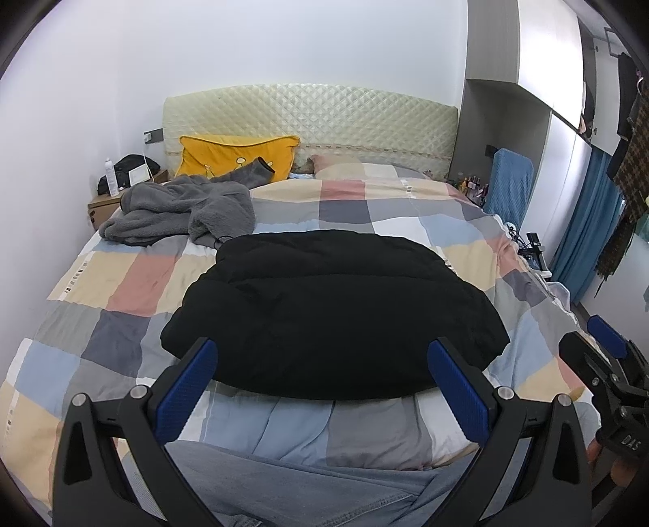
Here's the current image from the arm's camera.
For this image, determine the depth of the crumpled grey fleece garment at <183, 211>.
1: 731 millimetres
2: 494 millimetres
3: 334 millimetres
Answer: 1
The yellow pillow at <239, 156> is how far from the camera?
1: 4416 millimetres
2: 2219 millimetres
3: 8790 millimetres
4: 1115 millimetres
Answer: 4
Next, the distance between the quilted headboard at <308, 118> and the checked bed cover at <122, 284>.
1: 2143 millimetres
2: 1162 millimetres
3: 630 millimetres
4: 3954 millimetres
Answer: 2
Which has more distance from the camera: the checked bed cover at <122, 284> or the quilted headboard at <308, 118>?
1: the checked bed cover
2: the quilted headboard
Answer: 2
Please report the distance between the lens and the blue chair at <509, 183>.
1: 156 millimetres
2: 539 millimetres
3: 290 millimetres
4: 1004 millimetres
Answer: 4
